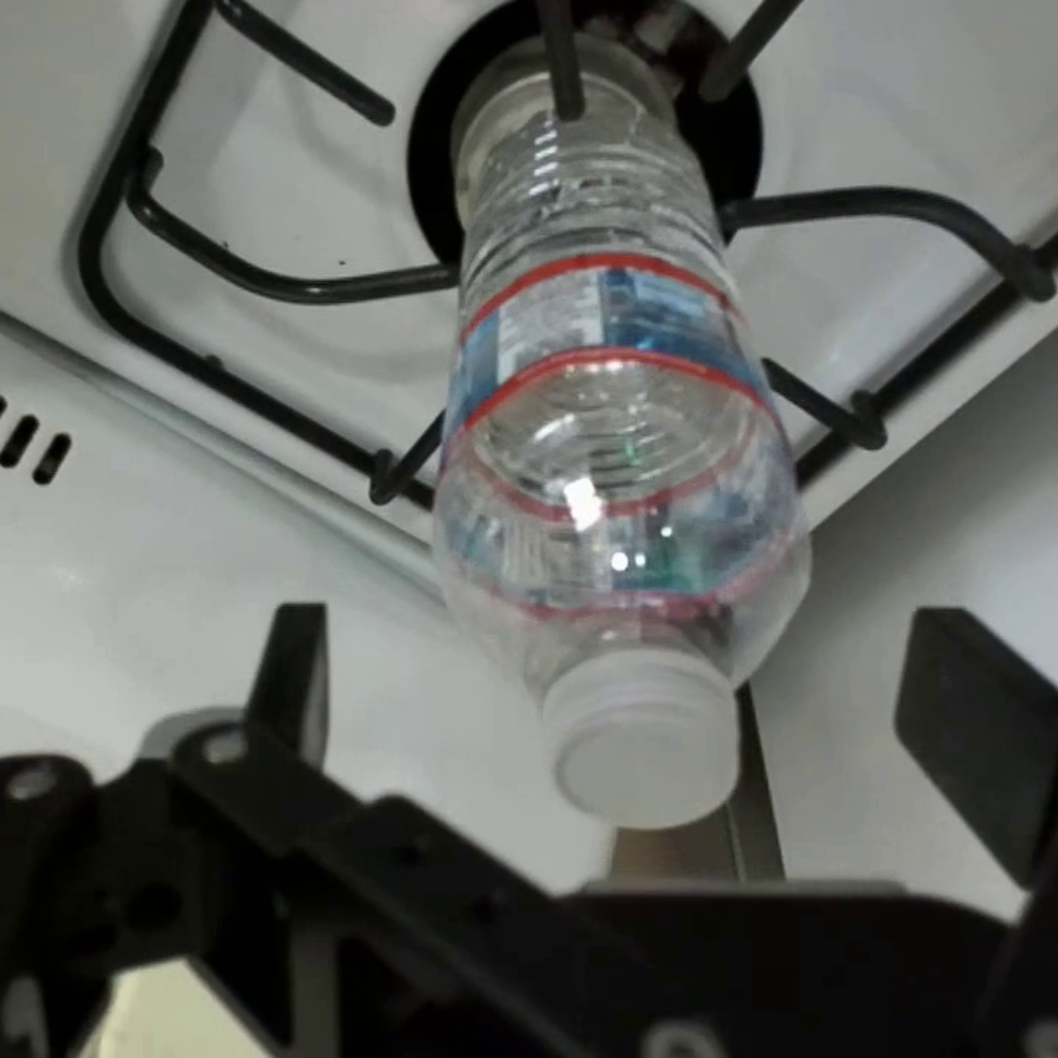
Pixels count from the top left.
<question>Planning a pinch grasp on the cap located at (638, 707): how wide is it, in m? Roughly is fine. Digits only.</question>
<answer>0.03</answer>
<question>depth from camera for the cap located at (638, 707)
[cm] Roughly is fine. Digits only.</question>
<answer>15</answer>
